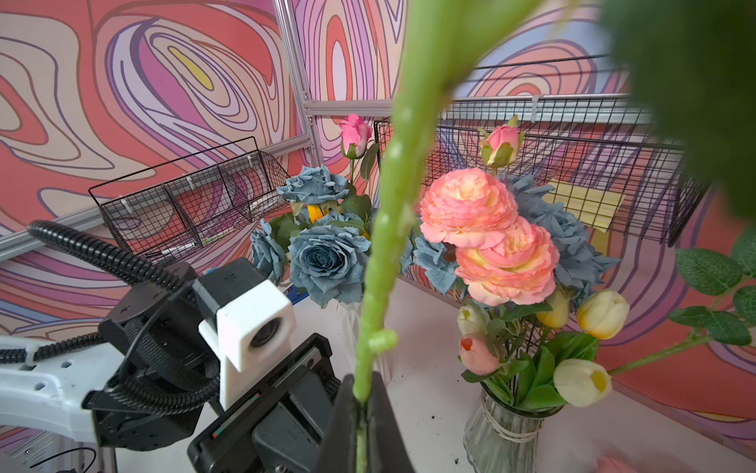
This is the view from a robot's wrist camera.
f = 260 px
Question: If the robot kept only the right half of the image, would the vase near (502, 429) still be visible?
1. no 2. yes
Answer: 2.

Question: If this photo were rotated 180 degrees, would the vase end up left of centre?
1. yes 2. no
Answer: 1.

